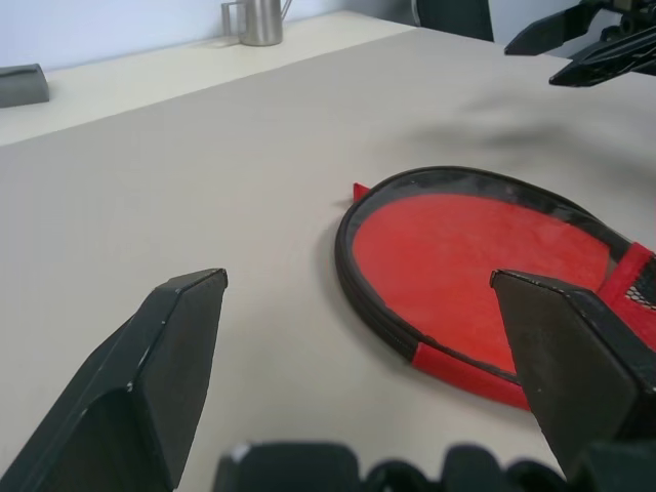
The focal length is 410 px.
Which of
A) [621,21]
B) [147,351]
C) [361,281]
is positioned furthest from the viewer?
[621,21]

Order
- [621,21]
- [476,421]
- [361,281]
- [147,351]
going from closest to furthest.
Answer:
[147,351], [476,421], [361,281], [621,21]

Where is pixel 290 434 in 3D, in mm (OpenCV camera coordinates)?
(-16, 84, 182)

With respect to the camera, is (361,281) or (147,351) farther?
(361,281)

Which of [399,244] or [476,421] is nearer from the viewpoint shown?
[476,421]

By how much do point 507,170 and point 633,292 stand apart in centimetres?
16.2

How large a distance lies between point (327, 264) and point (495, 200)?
139 millimetres

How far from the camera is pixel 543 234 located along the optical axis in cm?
27.6

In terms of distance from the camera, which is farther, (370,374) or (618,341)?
(370,374)

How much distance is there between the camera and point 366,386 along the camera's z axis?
205mm

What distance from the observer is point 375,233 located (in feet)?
0.906

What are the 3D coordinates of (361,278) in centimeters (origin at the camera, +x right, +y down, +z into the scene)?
(2.1, 1.8, 23.7)

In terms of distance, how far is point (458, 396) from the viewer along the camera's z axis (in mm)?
198

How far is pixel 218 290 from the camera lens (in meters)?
0.097

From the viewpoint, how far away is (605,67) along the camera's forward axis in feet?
0.978

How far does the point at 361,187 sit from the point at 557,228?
14.1 centimetres

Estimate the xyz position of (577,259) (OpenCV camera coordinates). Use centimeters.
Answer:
(16.2, 0.8, 25.6)

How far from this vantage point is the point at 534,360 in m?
0.083

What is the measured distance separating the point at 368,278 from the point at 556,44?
27.0cm

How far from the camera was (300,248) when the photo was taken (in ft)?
0.941

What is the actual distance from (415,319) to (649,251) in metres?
0.157

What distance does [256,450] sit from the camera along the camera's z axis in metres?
0.051

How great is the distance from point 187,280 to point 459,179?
27.7 centimetres
